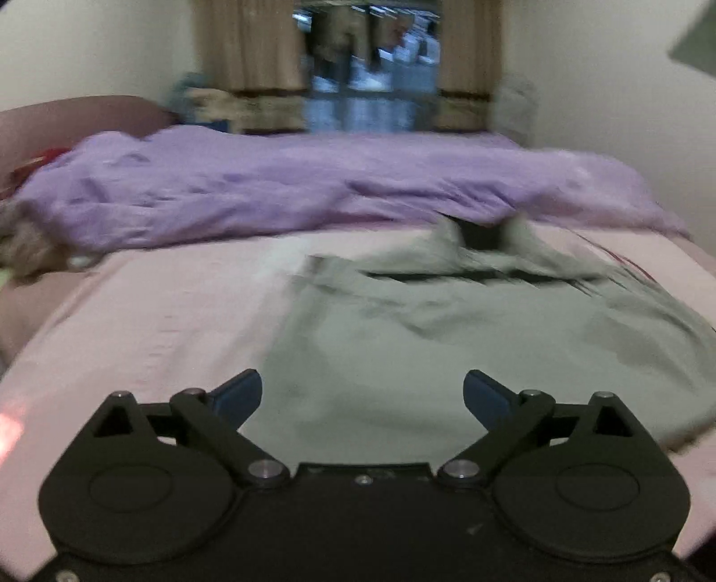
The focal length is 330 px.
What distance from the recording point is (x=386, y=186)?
619mm

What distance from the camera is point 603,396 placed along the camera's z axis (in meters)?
0.079

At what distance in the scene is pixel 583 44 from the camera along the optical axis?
1.293m

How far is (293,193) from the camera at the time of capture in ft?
1.967

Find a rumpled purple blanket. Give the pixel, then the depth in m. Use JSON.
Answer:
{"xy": [269, 188], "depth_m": 0.615}

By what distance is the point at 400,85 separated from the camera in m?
2.910

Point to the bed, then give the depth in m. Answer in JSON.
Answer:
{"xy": [148, 323], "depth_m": 0.351}

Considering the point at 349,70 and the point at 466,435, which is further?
the point at 349,70

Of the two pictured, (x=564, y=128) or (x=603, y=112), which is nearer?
(x=603, y=112)

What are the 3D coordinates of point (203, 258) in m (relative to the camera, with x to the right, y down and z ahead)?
(-0.263, -0.051, 0.499)

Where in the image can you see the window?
(367, 67)

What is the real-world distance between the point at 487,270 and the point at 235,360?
315mm

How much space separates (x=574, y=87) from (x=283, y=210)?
2135 millimetres

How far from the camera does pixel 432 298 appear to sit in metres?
0.357

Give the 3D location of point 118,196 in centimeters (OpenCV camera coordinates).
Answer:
(-56.5, -21.5, 59.0)

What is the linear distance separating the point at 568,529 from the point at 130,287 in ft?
1.826

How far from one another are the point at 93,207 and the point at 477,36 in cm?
276.5

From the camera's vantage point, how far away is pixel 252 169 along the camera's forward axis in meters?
0.727

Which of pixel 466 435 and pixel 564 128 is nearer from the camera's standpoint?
pixel 466 435

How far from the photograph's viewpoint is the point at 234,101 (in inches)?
77.59
